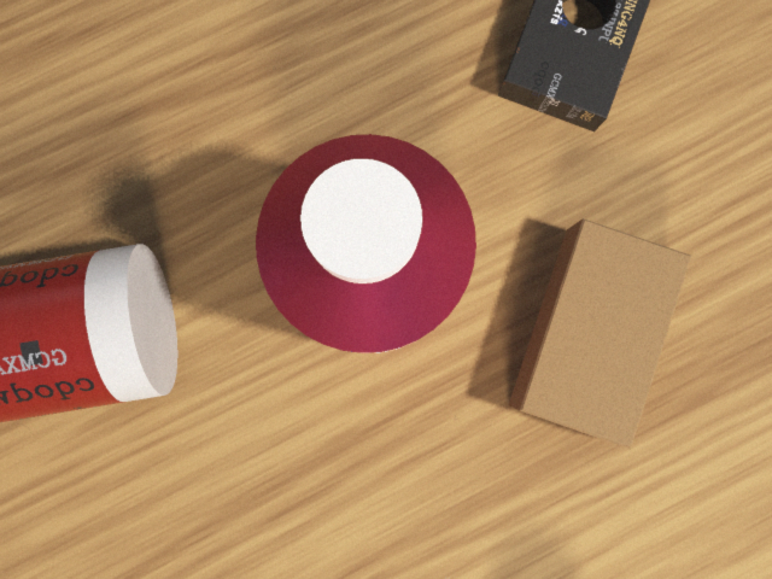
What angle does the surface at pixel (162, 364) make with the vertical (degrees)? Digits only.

0

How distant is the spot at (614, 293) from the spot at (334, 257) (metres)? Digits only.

0.146

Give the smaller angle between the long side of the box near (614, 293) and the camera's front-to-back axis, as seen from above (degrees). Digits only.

19

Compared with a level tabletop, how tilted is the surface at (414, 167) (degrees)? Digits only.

53

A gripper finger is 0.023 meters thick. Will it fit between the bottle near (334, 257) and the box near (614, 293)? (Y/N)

Y.

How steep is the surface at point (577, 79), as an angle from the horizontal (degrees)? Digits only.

0

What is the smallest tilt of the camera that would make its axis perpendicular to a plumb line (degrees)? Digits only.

85

